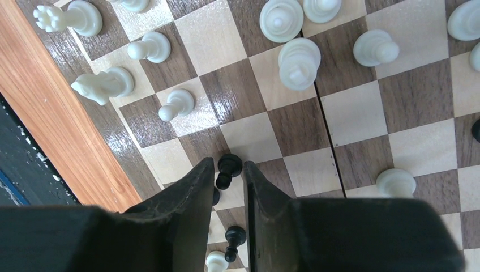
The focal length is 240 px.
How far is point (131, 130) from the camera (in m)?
0.161
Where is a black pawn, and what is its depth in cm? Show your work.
Location: (229, 164)
Endpoints: (227, 188), (231, 153)
Span in pixels = √((231 - 227)² + (188 - 153)²) = 35 px
Actual span ≈ 2.3 cm
Distance = focal length · actual span / span in pixels = 240 · 2.3 / 35 = 15.8 cm
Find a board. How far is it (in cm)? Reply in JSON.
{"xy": [363, 114], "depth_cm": 12.6}
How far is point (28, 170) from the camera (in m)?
0.236
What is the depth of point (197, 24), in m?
0.123
